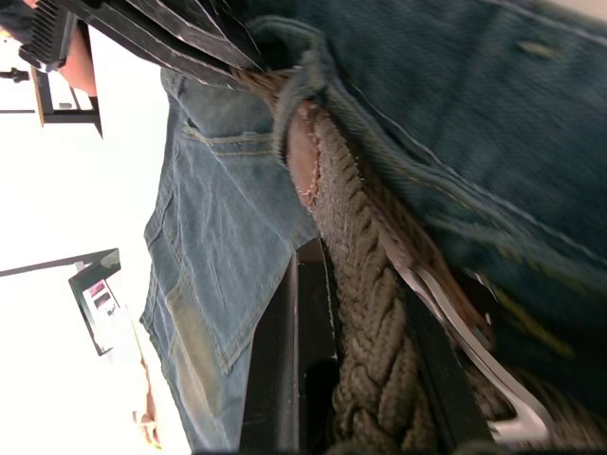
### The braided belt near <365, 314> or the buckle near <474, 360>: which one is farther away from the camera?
the buckle

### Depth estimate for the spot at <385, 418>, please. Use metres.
0.053 m

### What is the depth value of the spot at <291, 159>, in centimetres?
11.0 cm

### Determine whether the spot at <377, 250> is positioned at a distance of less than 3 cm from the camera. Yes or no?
no

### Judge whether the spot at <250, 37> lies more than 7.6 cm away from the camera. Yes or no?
yes

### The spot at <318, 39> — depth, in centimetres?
11.7 cm

